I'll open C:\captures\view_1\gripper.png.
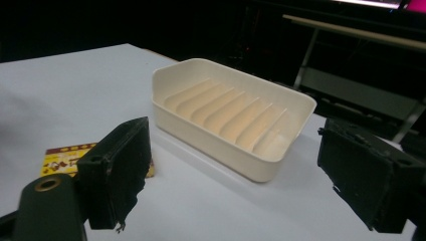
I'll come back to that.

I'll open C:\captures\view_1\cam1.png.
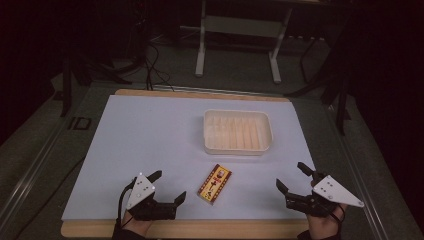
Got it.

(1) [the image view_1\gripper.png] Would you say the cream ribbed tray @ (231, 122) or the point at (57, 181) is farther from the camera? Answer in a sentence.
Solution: The cream ribbed tray @ (231, 122), it's more distant.
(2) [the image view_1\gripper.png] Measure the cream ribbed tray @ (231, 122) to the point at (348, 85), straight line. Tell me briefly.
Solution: 1618 millimeters or so.
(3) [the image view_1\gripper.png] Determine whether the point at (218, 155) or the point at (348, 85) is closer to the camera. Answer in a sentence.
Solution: The point at (218, 155) is closer to the camera.
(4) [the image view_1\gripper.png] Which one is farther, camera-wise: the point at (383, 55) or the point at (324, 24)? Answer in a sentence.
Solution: I think the point at (383, 55).
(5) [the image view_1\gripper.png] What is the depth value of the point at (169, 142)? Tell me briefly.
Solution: Roughly 346 millimeters from the viewpoint.
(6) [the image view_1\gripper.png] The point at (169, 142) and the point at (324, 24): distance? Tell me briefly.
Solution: Somewhere around 1017 millimeters.
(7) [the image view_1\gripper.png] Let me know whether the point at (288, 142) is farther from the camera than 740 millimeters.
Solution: no
